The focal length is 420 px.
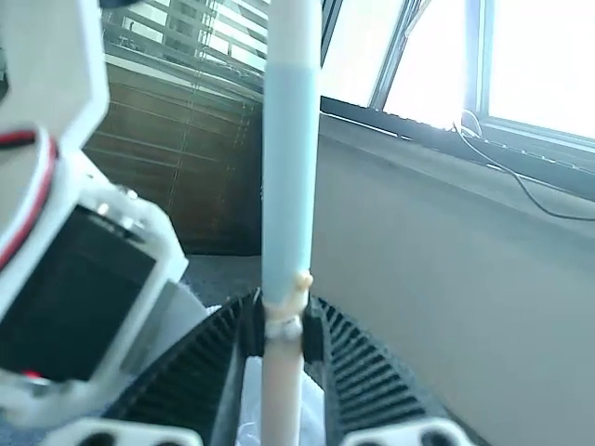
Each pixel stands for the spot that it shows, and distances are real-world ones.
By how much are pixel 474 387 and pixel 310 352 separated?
40.2 cm

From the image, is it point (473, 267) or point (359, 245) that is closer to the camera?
point (473, 267)

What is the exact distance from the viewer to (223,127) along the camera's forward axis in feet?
2.150

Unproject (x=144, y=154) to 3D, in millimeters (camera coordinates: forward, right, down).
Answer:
(605, -237, -99)

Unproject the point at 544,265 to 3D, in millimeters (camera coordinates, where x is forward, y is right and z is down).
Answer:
(407, 227, 40)

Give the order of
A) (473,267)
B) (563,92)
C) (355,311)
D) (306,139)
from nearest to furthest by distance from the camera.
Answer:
(306,139) → (473,267) → (355,311) → (563,92)

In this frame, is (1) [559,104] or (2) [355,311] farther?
(1) [559,104]

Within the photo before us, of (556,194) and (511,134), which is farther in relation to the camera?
(511,134)

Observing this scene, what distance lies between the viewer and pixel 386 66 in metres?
0.829

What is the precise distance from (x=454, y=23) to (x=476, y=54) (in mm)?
78

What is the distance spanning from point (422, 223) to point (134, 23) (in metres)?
0.448

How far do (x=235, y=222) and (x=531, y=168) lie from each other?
47.4cm

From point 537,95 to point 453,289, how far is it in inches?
22.00

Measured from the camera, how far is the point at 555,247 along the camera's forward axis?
1.309 feet

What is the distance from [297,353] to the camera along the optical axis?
12.3cm

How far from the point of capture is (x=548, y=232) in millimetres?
403

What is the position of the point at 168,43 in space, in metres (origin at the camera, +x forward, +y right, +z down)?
(0.574, -0.191, -0.246)

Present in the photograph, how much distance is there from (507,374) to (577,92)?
59.0 cm

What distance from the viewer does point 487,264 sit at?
0.448 meters

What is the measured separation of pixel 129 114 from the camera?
1.893ft

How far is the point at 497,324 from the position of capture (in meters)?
0.438

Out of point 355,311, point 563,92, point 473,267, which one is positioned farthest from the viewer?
point 563,92

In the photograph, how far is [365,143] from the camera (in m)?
0.561
